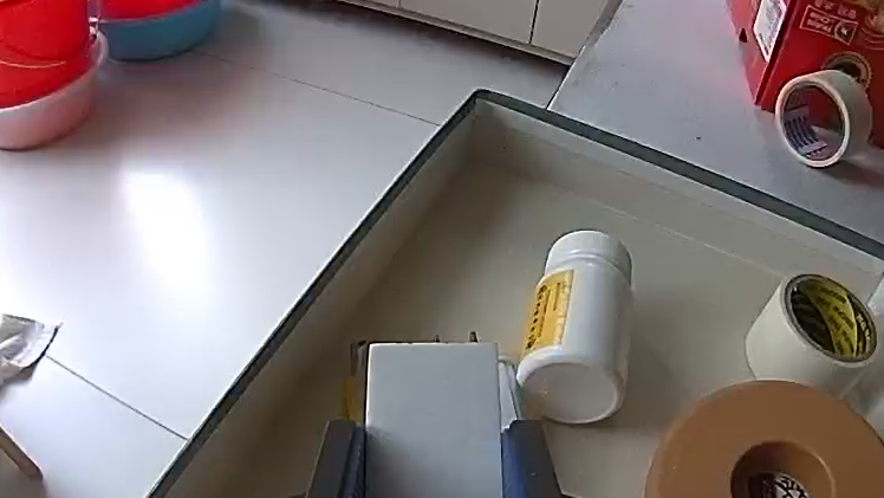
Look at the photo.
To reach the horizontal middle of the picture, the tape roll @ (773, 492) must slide left.
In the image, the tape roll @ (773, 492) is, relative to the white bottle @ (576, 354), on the right.
